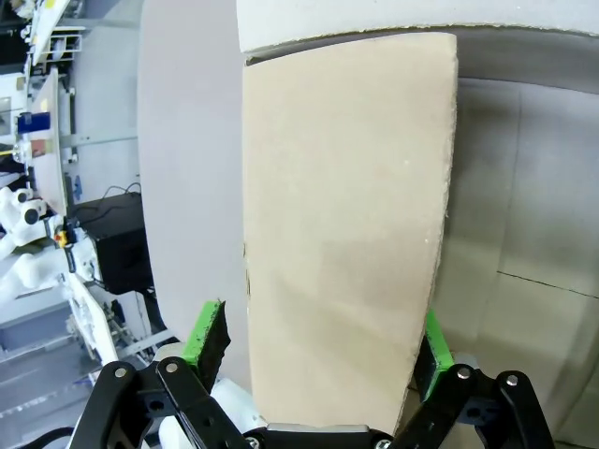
Find the distance between the surface at <420, 72> and the camera.
a: 12.5cm b: 8.9cm
b: 8.9cm
Can you measure the surface at <121, 427> to the surface at <432, 397>?
a: 4.2cm b: 6.4cm c: 2.8cm d: 9.7cm
d: 9.7cm
Depth to the surface at <432, 416>, please.
a: 8.4cm b: 5.2cm
a: 8.4cm
How much is the distance from the surface at <432, 416> to the surface at <167, 166>?
a: 20.2cm b: 9.2cm c: 44.4cm
c: 44.4cm
